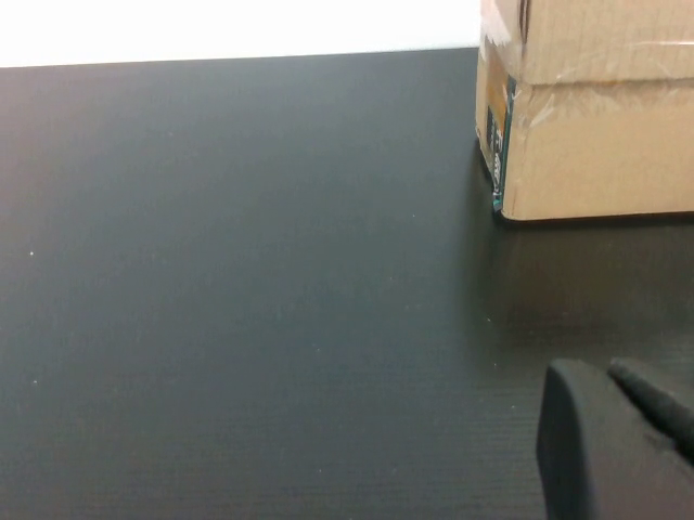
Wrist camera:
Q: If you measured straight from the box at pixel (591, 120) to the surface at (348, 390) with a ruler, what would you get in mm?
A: 166 millimetres.
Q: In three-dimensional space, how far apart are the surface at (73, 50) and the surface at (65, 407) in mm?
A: 391 millimetres.
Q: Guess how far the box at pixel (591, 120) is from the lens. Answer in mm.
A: 304 millimetres.
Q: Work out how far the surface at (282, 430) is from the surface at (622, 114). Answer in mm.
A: 207 millimetres.
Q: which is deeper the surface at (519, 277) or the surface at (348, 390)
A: The surface at (519, 277).
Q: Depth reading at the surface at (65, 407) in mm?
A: 270 millimetres.
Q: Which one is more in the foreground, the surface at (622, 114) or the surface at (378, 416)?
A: The surface at (378, 416).
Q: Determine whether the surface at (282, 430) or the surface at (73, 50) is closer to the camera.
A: The surface at (282, 430).
